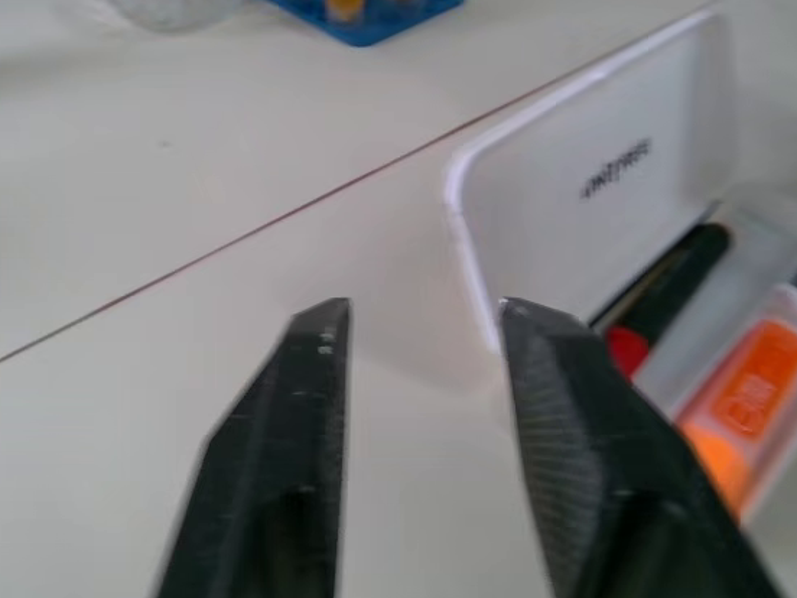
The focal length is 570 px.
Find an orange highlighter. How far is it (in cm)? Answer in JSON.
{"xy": [732, 421], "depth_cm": 21.0}
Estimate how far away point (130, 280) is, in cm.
26.7
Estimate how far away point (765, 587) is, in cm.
5.4
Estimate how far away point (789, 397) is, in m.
0.220
